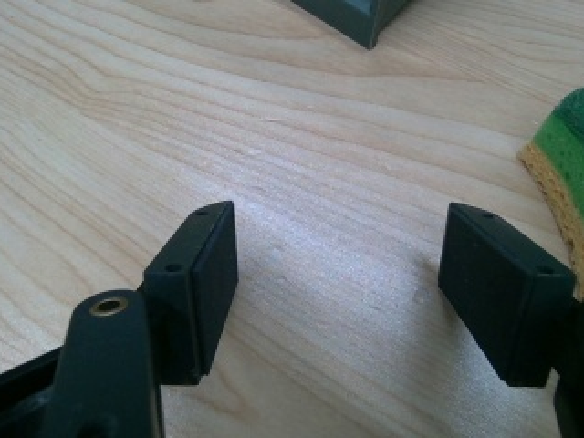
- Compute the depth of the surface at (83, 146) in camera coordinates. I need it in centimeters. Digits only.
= 13.3
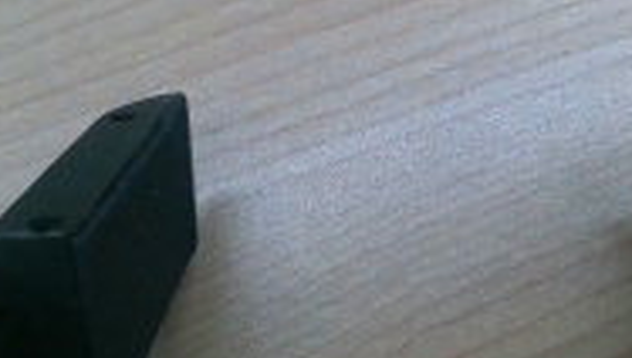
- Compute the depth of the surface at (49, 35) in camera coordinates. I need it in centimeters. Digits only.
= 12.8
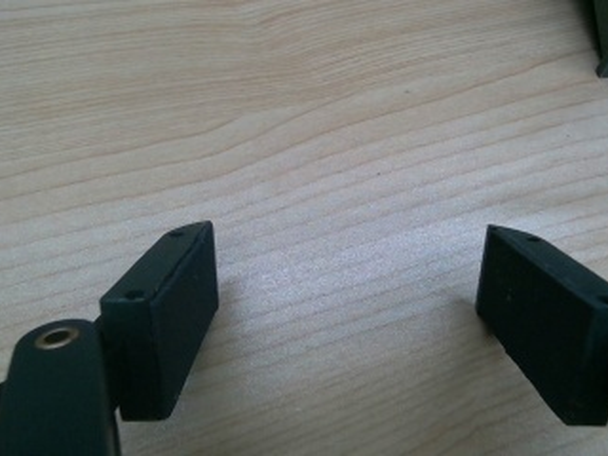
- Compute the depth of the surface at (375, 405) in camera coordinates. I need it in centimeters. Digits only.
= 9.8
